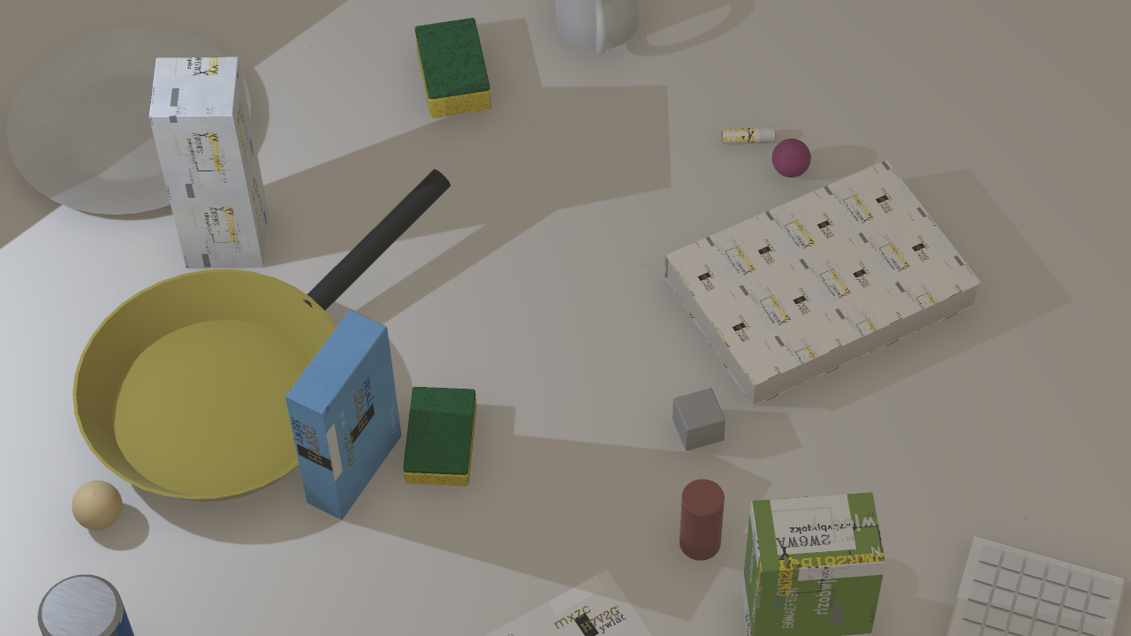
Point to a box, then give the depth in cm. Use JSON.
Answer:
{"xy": [345, 414], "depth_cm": 193.4}

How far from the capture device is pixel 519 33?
2.345 meters

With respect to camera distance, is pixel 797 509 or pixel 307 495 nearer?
pixel 797 509

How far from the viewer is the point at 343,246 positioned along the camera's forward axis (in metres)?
2.197

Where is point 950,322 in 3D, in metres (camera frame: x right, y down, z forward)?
(0.348, 0.004, 2.139)

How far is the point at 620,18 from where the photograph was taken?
7.557ft

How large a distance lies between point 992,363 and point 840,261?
0.537 ft

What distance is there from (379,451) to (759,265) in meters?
0.384

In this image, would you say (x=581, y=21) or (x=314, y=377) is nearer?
(x=314, y=377)

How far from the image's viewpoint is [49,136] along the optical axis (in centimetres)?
226.8

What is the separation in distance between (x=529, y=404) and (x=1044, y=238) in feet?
1.667

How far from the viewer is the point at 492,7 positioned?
236.5cm

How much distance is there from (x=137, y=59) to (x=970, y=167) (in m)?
0.816

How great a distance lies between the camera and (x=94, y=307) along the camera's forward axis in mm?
2161

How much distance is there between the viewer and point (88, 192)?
87.54 inches

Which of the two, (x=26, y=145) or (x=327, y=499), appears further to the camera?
(x=26, y=145)

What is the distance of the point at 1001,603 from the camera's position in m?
1.956

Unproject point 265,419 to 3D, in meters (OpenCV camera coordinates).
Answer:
(-0.264, 0.089, 2.085)
